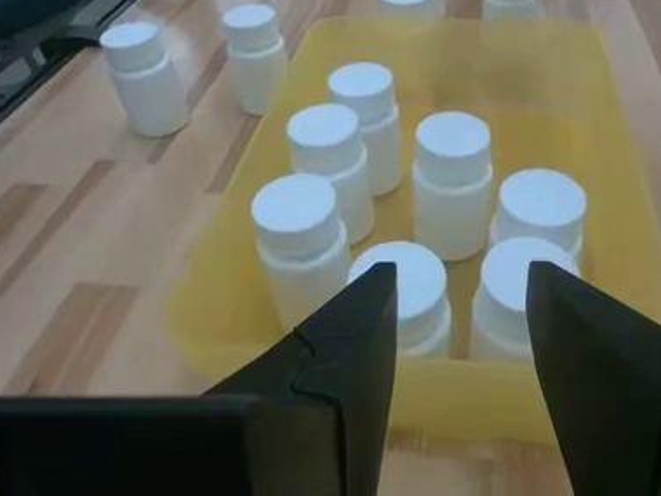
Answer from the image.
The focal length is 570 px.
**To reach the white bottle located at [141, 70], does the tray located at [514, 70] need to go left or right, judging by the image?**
left

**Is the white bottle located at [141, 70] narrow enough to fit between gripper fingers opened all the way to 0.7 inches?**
Nope

